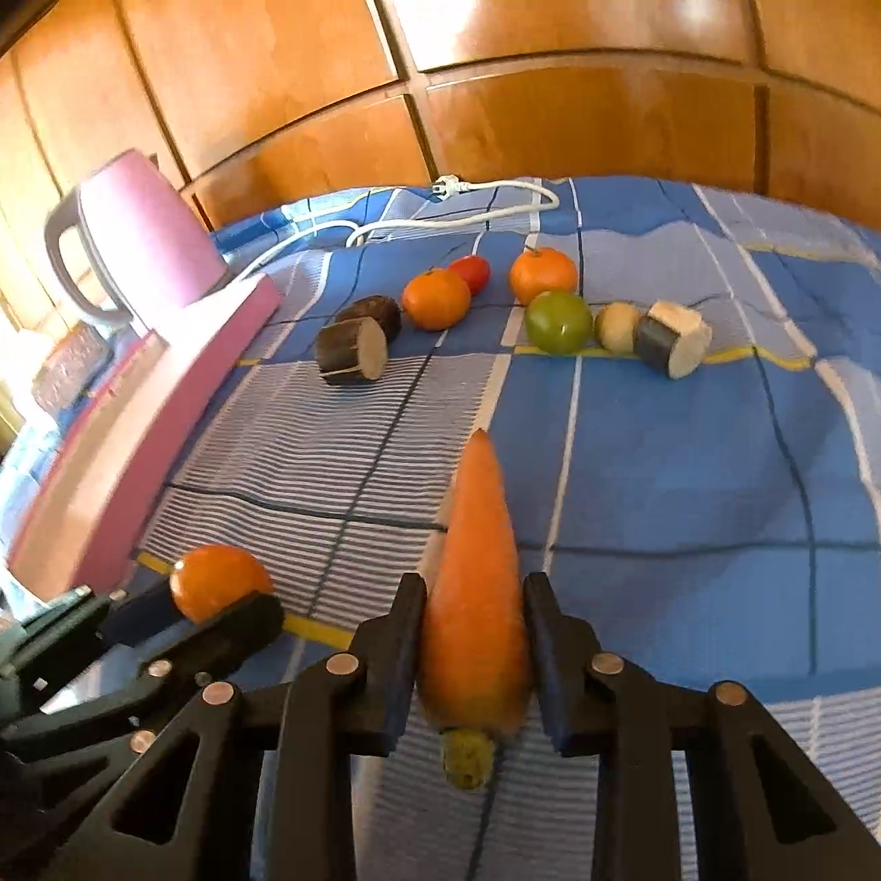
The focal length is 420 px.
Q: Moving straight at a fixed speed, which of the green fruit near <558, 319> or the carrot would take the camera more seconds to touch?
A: the green fruit
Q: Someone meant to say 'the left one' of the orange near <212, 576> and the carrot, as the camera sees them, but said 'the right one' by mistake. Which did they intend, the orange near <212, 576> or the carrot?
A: the orange
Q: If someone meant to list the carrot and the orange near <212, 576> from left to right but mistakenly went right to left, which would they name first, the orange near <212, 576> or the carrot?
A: the carrot
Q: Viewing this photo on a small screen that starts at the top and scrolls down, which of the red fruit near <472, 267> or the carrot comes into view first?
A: the red fruit
